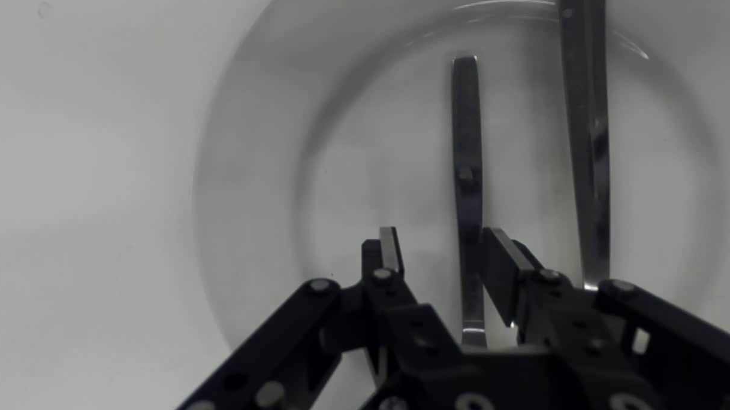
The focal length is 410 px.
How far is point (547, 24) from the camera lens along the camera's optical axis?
0.166 m

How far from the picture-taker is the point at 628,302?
0.109 m

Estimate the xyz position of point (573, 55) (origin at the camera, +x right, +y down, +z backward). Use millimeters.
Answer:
(79, -57, -157)

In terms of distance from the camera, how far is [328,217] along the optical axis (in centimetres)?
18.9

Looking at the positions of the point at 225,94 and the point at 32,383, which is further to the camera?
the point at 32,383

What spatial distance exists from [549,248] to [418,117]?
8.1 cm

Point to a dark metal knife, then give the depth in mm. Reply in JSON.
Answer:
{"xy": [467, 127], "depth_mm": 171}

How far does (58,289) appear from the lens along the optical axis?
0.216m

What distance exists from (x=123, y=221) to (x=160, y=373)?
84 millimetres

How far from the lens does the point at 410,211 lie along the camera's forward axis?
18.4cm

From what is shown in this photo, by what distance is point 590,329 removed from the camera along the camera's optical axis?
0.300ft

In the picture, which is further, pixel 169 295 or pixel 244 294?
pixel 169 295

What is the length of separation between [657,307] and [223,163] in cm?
15.9

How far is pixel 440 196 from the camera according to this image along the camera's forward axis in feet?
0.597

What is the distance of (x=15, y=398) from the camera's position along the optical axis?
22.9 cm

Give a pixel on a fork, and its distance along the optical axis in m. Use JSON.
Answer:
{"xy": [587, 138], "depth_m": 0.161}

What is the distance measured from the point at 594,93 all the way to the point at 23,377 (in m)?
0.318

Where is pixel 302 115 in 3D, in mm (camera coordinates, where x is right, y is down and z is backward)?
(-27, -39, -177)

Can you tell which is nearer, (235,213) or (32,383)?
(235,213)
